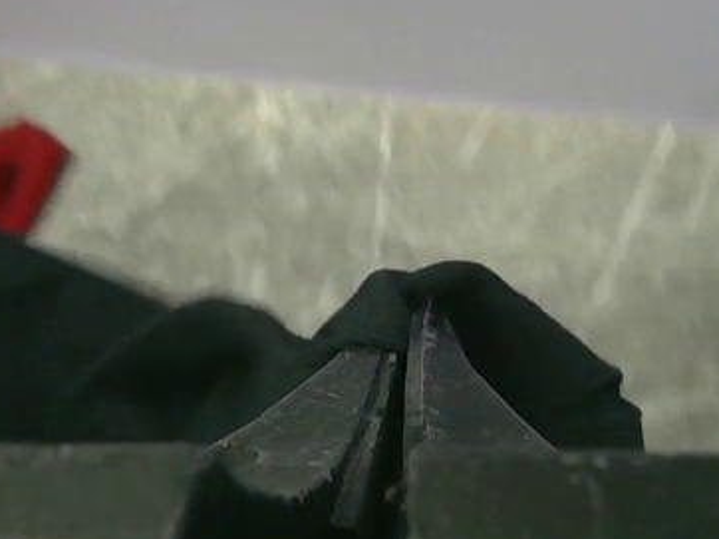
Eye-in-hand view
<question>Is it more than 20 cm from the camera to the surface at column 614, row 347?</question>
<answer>yes</answer>
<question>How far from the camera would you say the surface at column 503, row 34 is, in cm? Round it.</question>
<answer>About 57 cm.</answer>
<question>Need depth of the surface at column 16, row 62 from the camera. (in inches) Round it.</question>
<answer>Roughly 31 in.</answer>
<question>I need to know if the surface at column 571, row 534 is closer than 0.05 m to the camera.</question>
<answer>yes</answer>
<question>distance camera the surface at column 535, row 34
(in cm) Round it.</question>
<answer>56 cm.</answer>
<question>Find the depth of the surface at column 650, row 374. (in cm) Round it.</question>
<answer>I'd say 55 cm.</answer>
